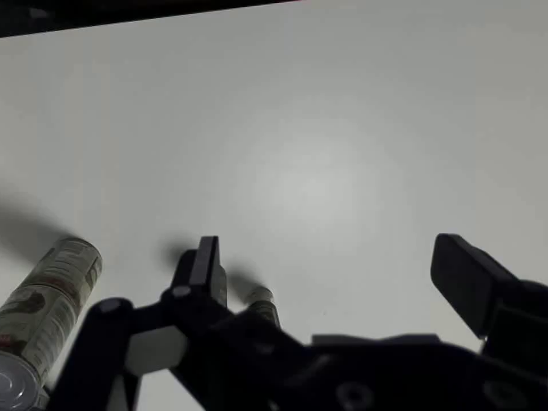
measured depth of the spot at 375,264 ... 57.7 cm
measured depth of the spot at 29,393 ... 32.9 cm
measured depth of the spot at 197,184 ... 49.6 cm
measured depth of the spot at 229,99 ... 46.2 cm
